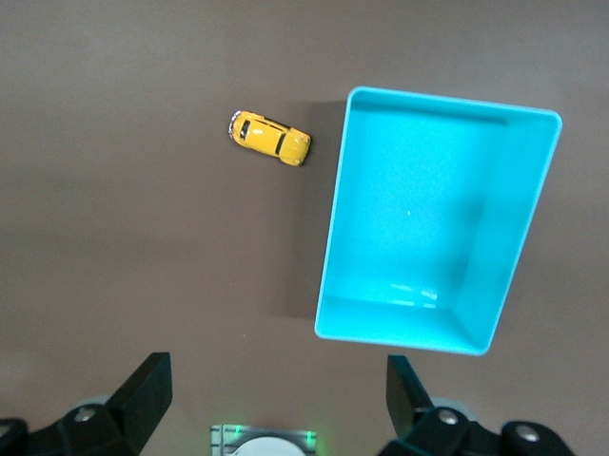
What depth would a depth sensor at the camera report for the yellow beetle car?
479 mm
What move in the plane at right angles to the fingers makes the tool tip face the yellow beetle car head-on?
54 mm to the left, then 149 mm up
